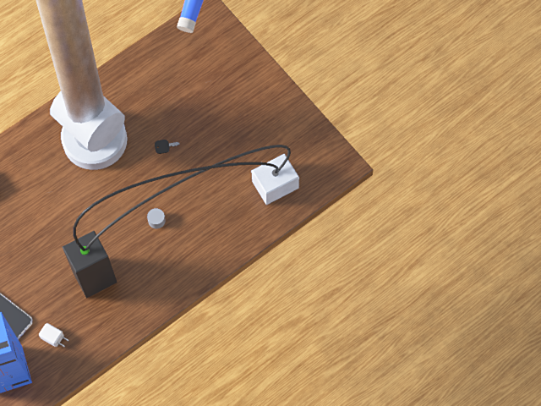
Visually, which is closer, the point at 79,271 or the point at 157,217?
the point at 79,271

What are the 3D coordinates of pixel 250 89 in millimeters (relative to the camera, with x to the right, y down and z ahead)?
(-39, -223, 2692)

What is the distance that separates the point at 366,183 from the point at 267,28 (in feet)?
1.745

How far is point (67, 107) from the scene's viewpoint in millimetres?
2473

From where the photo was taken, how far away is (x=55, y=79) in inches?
145.77

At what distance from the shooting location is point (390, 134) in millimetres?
3627

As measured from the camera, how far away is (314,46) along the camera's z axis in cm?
373.4

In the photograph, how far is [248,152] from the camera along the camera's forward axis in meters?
2.453

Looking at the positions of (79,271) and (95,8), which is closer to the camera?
(79,271)

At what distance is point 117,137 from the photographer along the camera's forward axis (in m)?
2.616

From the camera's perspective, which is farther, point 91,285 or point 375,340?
point 375,340

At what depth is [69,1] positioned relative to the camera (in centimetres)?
214.0

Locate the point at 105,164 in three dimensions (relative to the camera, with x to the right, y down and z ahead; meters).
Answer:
(-0.314, -0.073, 2.614)

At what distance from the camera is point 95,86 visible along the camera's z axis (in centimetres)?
241.3

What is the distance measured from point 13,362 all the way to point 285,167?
2.031 ft

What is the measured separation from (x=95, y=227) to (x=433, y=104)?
4.452 ft

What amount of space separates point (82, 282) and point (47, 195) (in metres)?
0.237
